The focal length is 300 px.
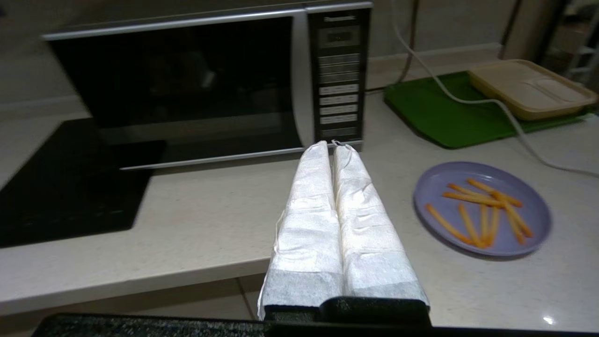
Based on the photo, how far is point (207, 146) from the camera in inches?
22.40

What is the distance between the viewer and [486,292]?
39.7 centimetres

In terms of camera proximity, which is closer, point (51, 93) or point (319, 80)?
point (319, 80)

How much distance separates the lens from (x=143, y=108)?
0.510 meters

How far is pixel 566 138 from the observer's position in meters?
0.605

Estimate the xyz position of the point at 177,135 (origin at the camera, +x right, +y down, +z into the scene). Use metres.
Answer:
(-0.225, -0.061, 0.550)

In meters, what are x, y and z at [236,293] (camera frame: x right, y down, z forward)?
(-0.109, 0.209, 0.509)

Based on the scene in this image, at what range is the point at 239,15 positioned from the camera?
0.440 m

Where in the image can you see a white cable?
(467, 100)

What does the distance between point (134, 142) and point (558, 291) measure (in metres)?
0.691

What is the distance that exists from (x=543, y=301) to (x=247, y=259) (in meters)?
0.397

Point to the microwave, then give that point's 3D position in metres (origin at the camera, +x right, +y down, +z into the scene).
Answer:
(196, 79), at (-0.170, -0.145, 0.489)

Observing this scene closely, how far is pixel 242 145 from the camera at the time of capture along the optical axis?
0.576 metres

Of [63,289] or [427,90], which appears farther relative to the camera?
[427,90]

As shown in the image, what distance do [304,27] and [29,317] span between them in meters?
0.610

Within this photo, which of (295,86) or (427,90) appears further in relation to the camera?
(427,90)

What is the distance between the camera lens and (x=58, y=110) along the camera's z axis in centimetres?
83.3

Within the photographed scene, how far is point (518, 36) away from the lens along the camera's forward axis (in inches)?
36.68

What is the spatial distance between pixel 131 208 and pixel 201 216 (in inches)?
5.20
